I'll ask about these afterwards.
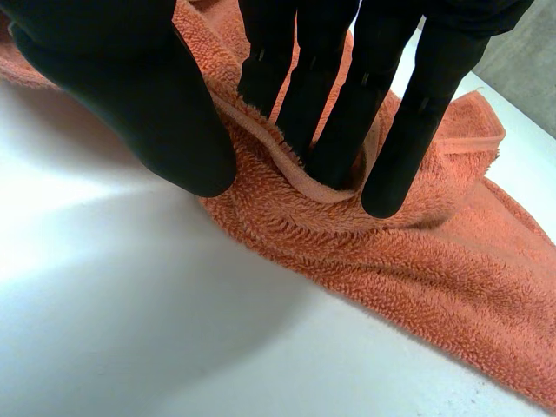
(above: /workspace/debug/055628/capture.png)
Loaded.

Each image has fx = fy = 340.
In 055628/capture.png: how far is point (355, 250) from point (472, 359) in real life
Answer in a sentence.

A straight line from point (472, 359) to point (355, 250) would be 66 mm long.

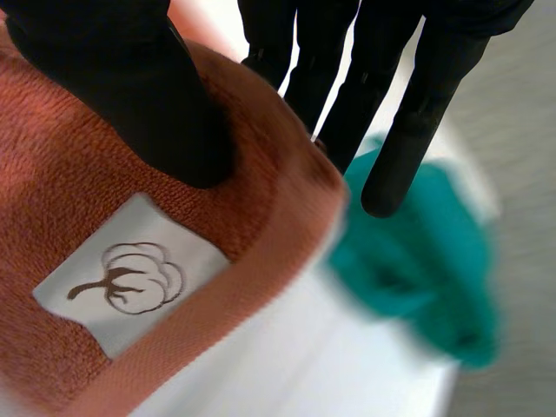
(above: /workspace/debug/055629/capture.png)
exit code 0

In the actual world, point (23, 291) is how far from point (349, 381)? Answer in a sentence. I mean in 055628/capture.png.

The distance of point (23, 291) from point (349, 381) is about 114 mm.

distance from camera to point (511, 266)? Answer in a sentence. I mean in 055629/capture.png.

From where the picture was taken, point (511, 266) is about 628 mm away.

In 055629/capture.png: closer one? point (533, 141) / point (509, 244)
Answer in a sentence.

Looking at point (533, 141) and point (509, 244), the camera sits closer to point (533, 141).

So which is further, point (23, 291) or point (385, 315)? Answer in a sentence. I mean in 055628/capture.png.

Between point (23, 291) and point (385, 315), the one lying at greater depth is point (385, 315).

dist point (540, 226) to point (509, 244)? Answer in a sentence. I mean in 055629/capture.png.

Point (540, 226) and point (509, 244) sit about 59 mm from each other.

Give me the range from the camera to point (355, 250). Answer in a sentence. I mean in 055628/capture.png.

Seen from the camera, point (355, 250) lies at a depth of 144 mm.

